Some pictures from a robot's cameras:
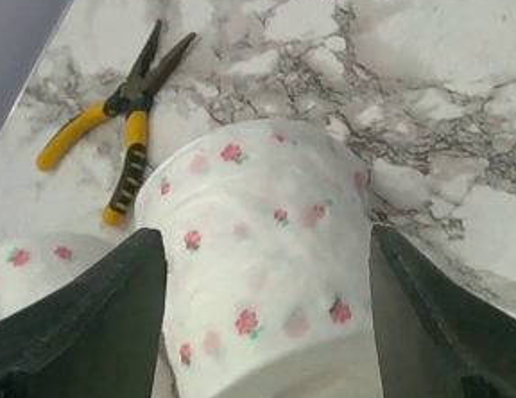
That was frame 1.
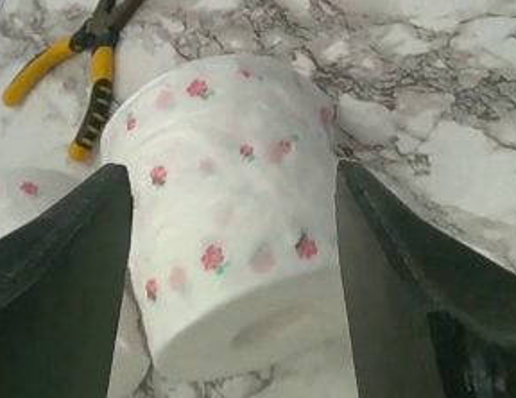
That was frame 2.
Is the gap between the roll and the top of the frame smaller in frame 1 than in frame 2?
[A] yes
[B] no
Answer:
[B]
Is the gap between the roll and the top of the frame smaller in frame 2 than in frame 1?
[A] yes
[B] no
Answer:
[A]
